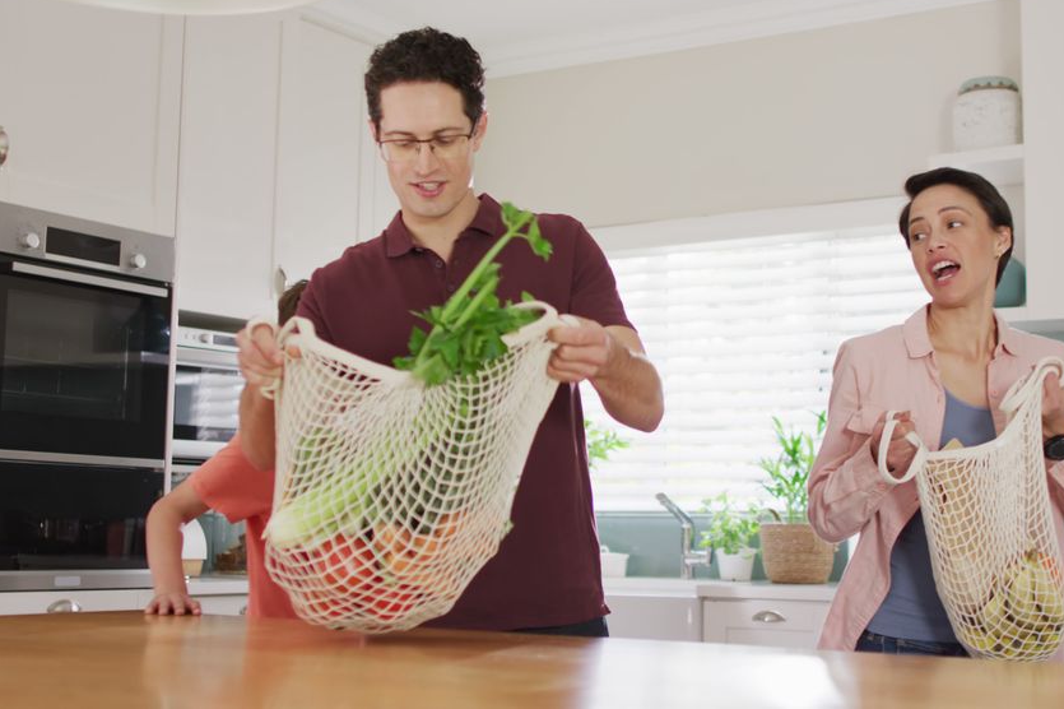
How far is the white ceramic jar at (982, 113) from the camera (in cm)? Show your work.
Edge pixels: (985, 76), (985, 148)
Physical size ≈ 20.9 cm
Apparent size = 148 − 76 = 72 px
Focal length ≈ 1340 px
Distance from the camera = focal length × physical size / apparent size = 1340 × 20.9 / 72 = 389.0 cm
